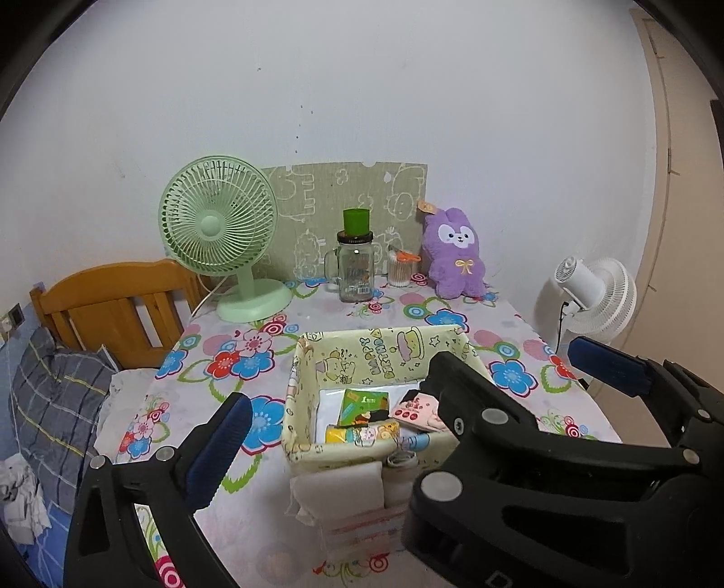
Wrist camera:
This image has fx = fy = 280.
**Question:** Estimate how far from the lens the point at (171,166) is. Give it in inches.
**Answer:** 19.1

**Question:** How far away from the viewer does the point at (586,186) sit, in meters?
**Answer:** 0.624

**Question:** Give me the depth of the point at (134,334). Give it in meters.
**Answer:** 0.668

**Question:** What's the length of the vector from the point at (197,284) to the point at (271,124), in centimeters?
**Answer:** 42.6

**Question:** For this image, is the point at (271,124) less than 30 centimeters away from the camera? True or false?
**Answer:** False.

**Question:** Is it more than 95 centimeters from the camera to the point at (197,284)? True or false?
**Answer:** False.

